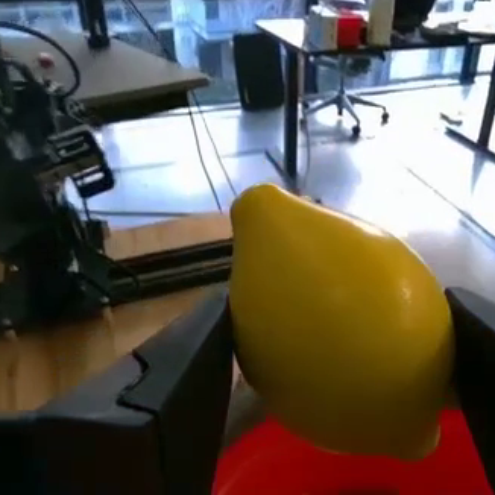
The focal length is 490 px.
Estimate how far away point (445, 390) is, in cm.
9.2
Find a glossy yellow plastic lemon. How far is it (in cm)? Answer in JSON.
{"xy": [342, 318], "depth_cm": 8.6}
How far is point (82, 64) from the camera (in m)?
1.07
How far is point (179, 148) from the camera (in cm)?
289.3
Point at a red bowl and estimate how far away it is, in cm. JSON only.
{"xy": [271, 465], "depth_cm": 23.8}
